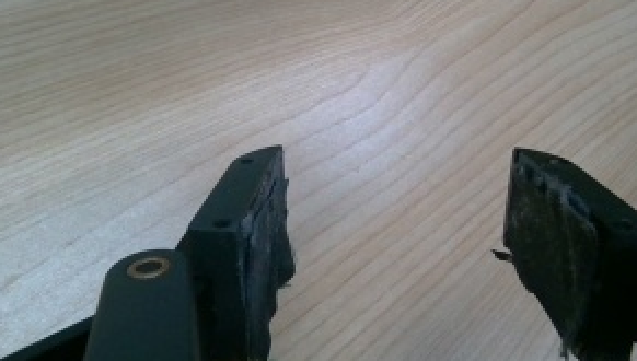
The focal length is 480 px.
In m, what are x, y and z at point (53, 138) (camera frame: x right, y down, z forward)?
(-0.073, -0.012, 0.136)

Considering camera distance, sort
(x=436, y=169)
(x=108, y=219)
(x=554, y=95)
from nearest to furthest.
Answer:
(x=108, y=219), (x=436, y=169), (x=554, y=95)

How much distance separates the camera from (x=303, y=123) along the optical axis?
0.532ft

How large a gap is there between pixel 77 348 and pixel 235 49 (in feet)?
0.389

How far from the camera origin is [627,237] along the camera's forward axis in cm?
6.7

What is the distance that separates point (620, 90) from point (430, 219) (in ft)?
0.466

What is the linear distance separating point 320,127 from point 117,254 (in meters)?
0.074

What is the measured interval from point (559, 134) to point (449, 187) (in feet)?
0.222

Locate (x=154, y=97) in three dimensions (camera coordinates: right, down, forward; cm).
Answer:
(-5.0, -2.6, 14.9)

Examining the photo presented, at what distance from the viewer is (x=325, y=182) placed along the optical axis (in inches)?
6.13

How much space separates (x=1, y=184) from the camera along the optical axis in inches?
5.00

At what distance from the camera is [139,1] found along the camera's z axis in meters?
0.161

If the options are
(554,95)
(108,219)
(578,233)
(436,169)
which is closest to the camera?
(578,233)

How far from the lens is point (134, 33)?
0.156 m

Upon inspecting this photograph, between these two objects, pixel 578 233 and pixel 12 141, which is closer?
pixel 578 233

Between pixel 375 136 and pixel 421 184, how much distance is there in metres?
0.024

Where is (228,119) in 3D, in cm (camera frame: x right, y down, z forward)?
(-2.8, -2.0, 15.4)

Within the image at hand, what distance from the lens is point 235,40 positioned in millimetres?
167

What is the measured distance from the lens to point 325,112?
6.55 inches

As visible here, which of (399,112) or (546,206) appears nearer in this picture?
(546,206)

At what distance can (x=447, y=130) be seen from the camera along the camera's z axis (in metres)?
0.181

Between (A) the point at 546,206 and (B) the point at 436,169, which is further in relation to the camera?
(B) the point at 436,169
